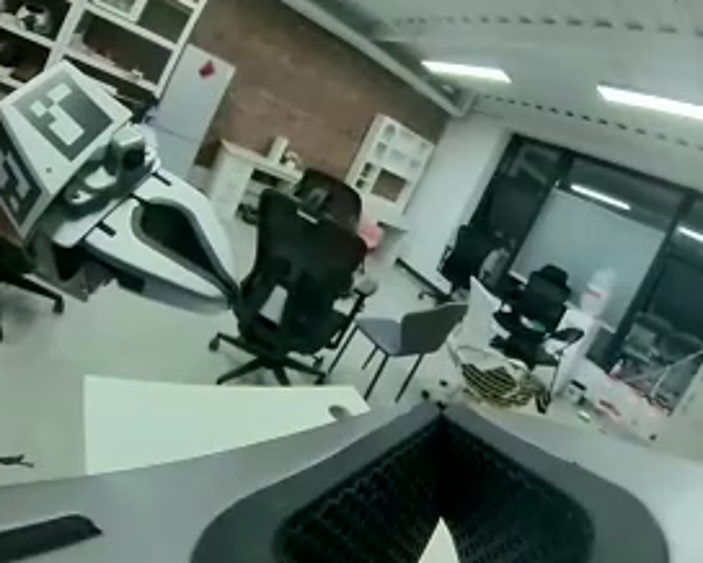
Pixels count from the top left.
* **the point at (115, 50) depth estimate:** 10.6 ft
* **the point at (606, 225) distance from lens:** 11.9 ft
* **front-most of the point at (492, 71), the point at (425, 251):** the point at (492, 71)
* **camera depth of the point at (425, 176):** 17.9 ft
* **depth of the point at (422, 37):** 11.2 ft
